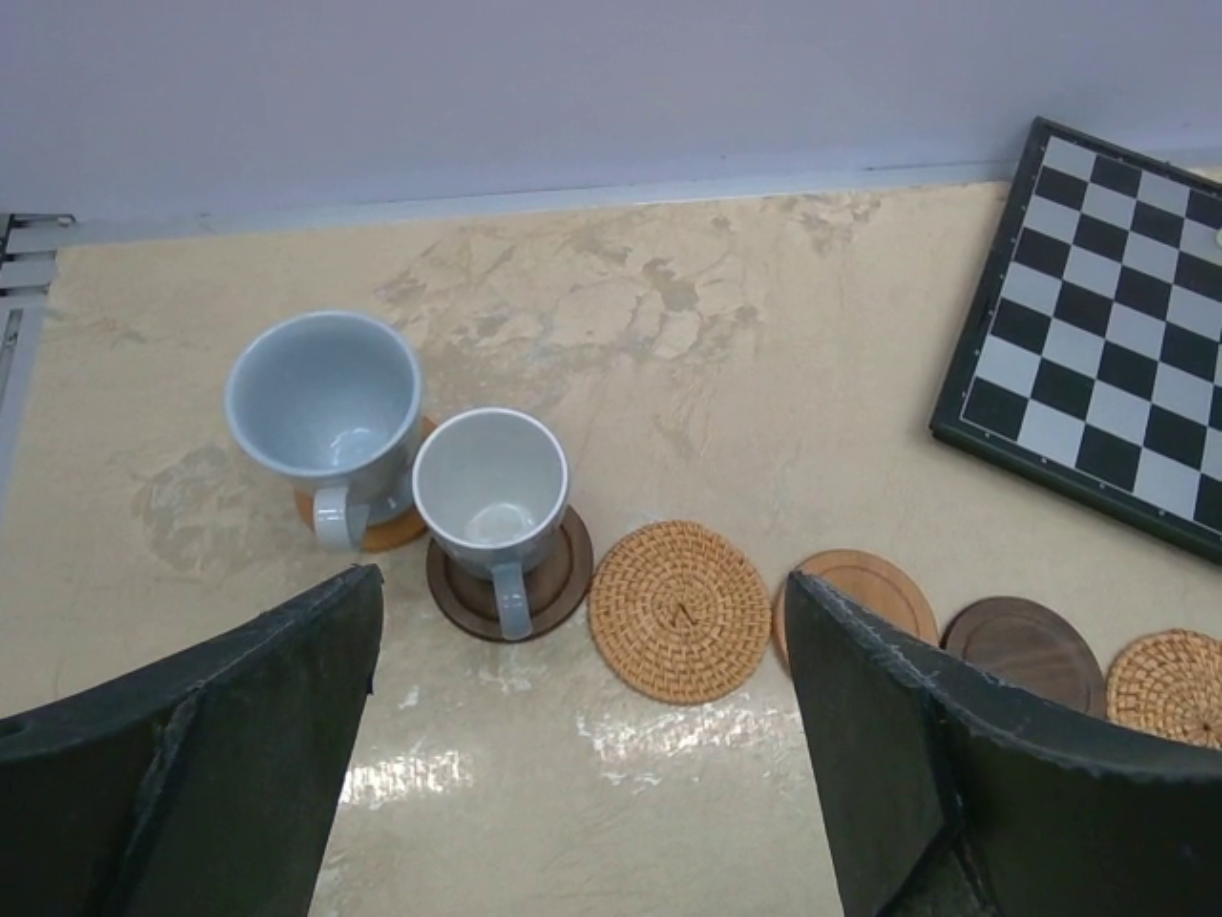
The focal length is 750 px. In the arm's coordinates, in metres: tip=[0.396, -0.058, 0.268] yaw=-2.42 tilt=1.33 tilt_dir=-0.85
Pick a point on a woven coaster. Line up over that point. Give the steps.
Woven coaster: pixel (676, 593)
Going straight down, the gripper lands at: (580, 752)
Gap right in the picture ~ 0.049 m
Gap up in the picture ~ 0.080 m
Picture right, in the arm's axes = (cos(yaw), sin(yaw)) = (cos(-2.42), sin(-2.42)) = (-0.751, -0.661)
Picture up, in the arm's axes = (-sin(yaw), cos(yaw)) = (0.661, -0.751)
Move = gap right * picture right + gap up * picture up = 0.049 * (-0.751, -0.661) + 0.080 * (0.661, -0.751) = (0.016, -0.092) m
New position = tip + move = (0.396, -0.058) + (0.016, -0.092) = (0.412, -0.150) m
Length of the move = sqrt(0.016**2 + (-0.092)**2) = 0.093 m
Lined up already (within 0.02 m)? 0.093 >= 0.02, so no
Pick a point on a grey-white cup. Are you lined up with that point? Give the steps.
Grey-white cup: pixel (489, 472)
Going straight down, the gripper lands at: (580, 752)
Gap right in the picture ~ -0.049 m
Gap up in the picture ~ 0.123 m
Picture right, in the arm's axes = (cos(yaw), sin(yaw)) = (cos(-2.42), sin(-2.42)) = (-0.751, -0.661)
Picture up, in the arm's axes = (-sin(yaw), cos(yaw)) = (0.661, -0.751)
Move = gap right * picture right + gap up * picture up = -0.049 * (-0.751, -0.661) + 0.123 * (0.661, -0.751) = (0.118, -0.060) m
New position = tip + move = (0.396, -0.058) + (0.118, -0.060) = (0.514, -0.118) m
Length of the move = sqrt(0.118**2 + (-0.060)**2) = 0.132 m
Lined up (within 0.02 m)? 0.132 >= 0.02, so no
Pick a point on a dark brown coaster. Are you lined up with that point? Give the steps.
Dark brown coaster: pixel (1012, 639)
Going straight down, the gripper lands at: (580, 752)
Gap right in the picture ~ 0.234 m
Gap up in the picture ~ 0.058 m
Picture right, in the arm's axes = (cos(yaw), sin(yaw)) = (cos(-2.42), sin(-2.42)) = (-0.751, -0.661)
Picture up, in the arm's axes = (-sin(yaw), cos(yaw)) = (0.661, -0.751)
Move = gap right * picture right + gap up * picture up = 0.234 * (-0.751, -0.661) + 0.058 * (0.661, -0.751) = (-0.137, -0.198) m
New position = tip + move = (0.396, -0.058) + (-0.137, -0.198) = (0.259, -0.256) m
Length of the move = sqrt((-0.137)**2 + (-0.198)**2) = 0.241 m
Lined up (within 0.02 m)? 0.241 >= 0.02, so no
